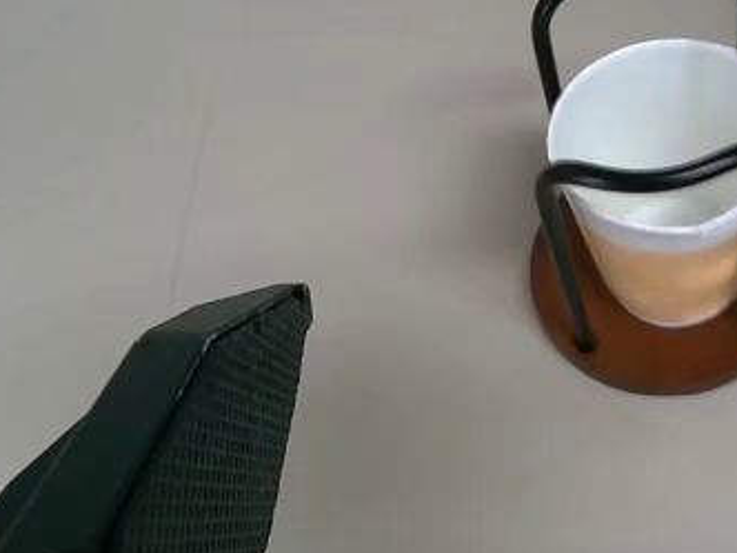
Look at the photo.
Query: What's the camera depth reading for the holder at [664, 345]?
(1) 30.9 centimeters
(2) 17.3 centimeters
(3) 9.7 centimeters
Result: 1
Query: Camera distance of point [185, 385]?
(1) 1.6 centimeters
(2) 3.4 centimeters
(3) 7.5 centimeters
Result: 3
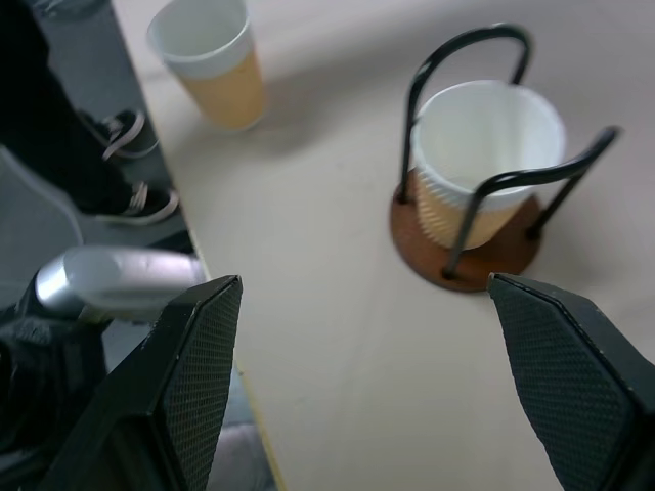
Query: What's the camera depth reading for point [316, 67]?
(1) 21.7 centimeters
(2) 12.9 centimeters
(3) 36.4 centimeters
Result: 3
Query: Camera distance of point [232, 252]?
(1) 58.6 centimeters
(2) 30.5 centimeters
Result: 2
